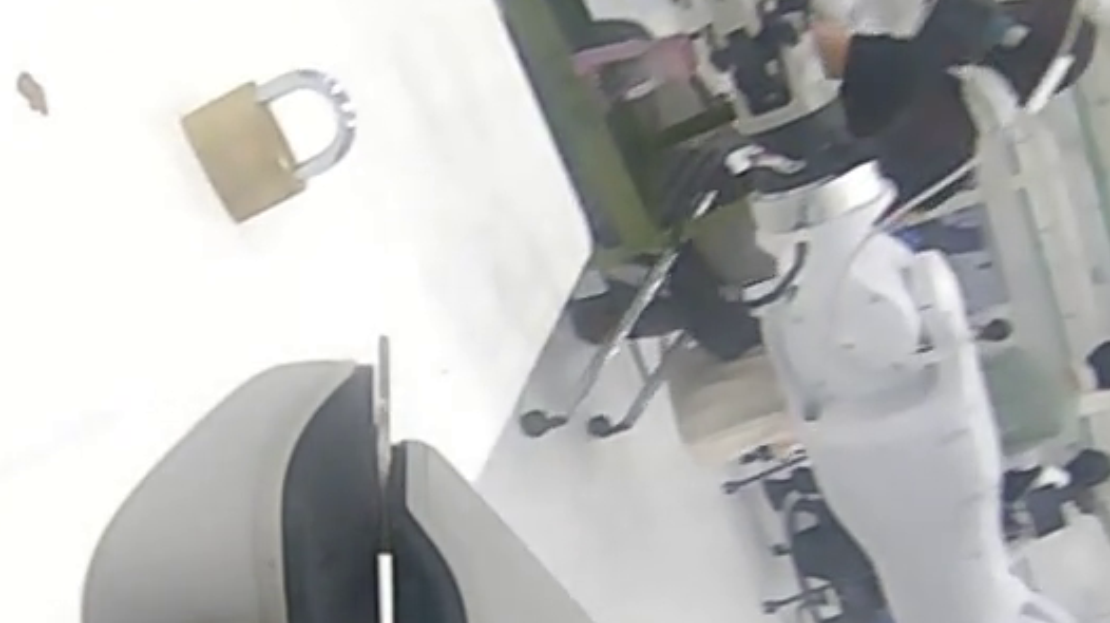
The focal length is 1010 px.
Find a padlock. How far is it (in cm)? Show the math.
Pixel: (269, 142)
Edges: (251, 82), (305, 190)
Size in pixels = √((305 − 251)² + (190 − 82)²) = 121 px
Real size ≈ 4.3 cm
Depth = focal length × real size / size in pixels = 1010 × 4.3 / 121 = 35.9 cm
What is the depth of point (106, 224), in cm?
32.8
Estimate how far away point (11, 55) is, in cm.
30.9
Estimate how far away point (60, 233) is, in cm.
30.7
